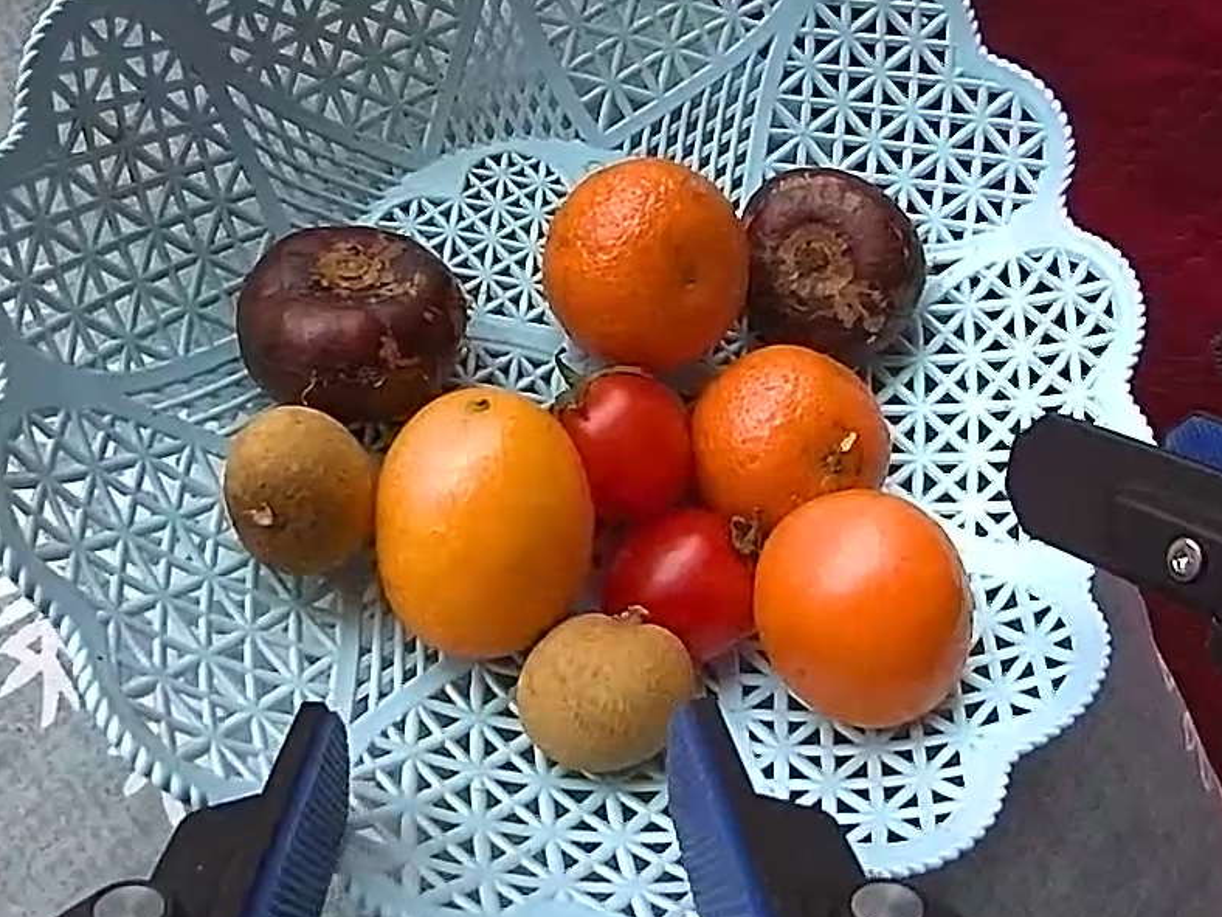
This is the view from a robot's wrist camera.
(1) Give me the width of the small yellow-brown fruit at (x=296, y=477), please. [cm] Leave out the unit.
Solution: 2.4
